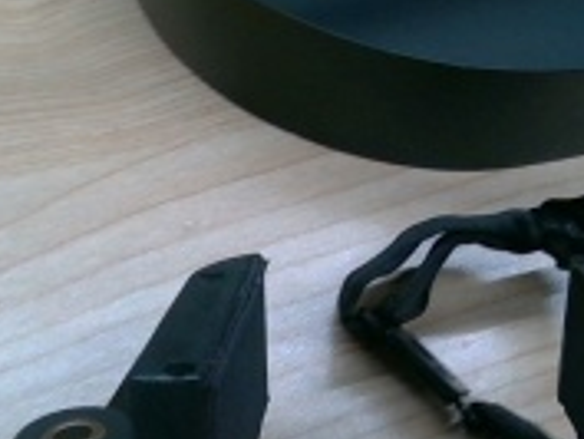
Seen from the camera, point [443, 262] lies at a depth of 14.0 centimetres.
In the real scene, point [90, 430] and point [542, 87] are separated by 10.2 centimetres, point to point.
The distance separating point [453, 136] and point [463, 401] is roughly 5.4 centimetres.
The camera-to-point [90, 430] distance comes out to 7.0 centimetres.
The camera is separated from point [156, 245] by 13.9 centimetres.
